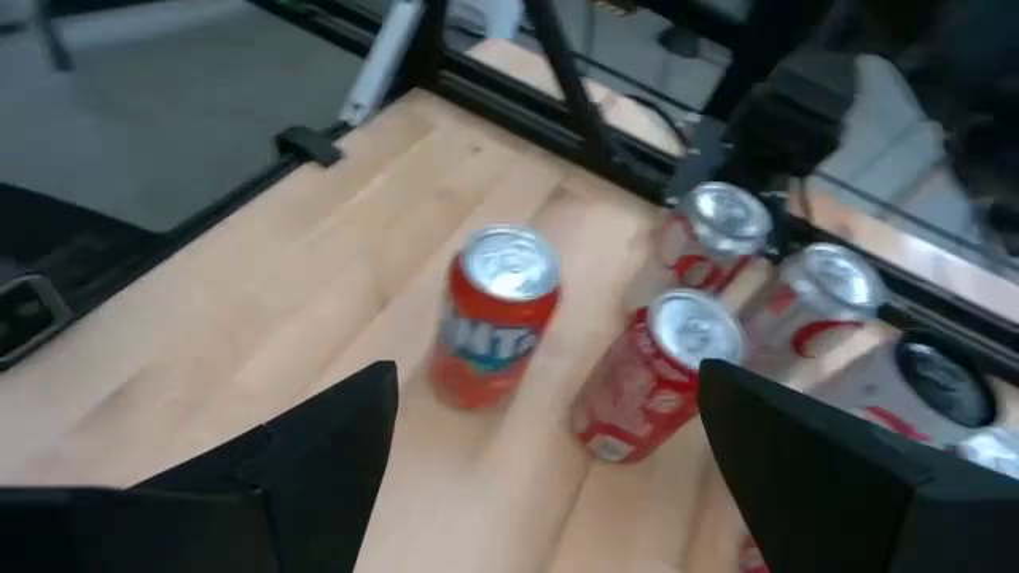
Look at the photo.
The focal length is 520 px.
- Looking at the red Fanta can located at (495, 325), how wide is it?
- Something like 0.056 m.
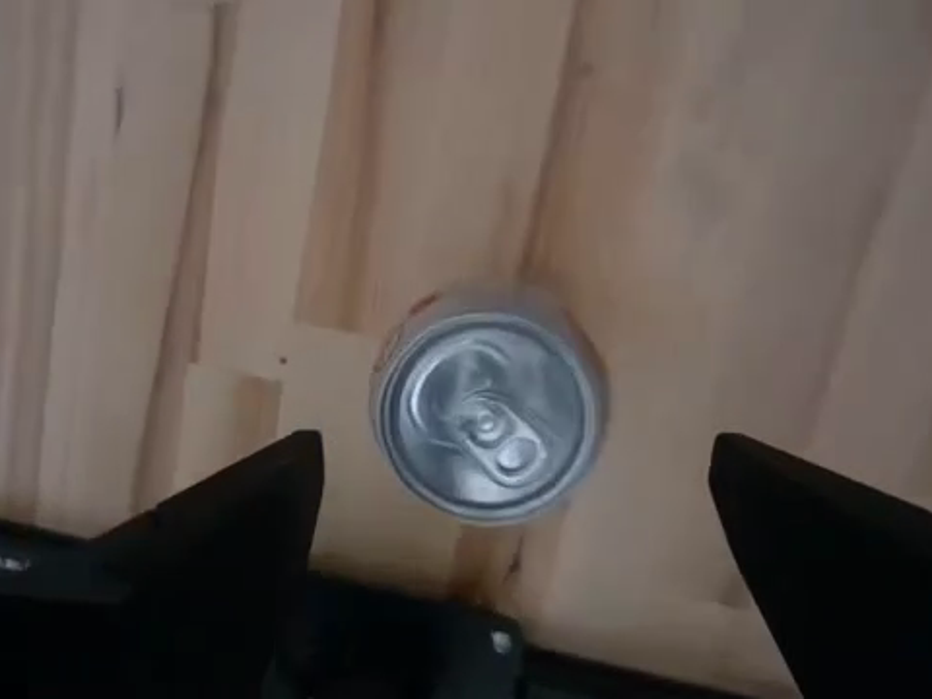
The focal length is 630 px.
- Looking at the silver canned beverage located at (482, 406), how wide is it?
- Something like 0.059 m.
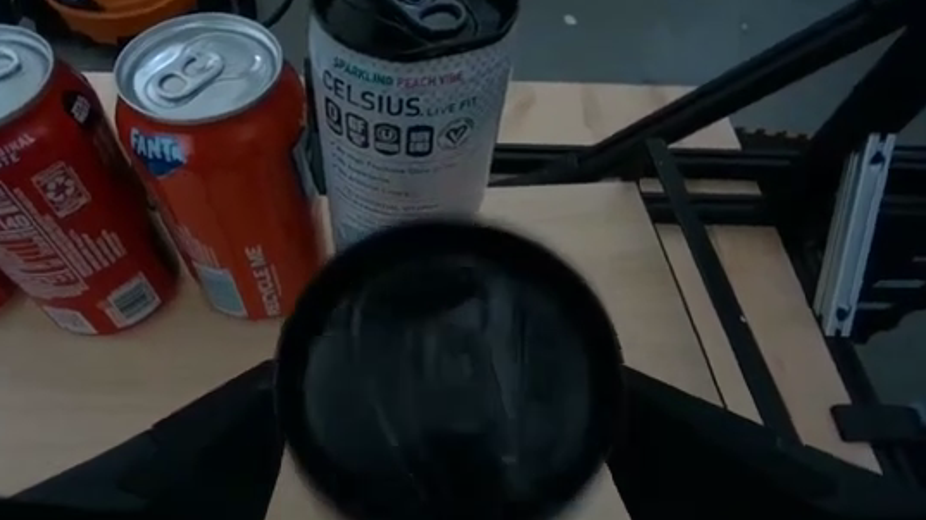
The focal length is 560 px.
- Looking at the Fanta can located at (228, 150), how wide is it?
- Something like 0.052 m.
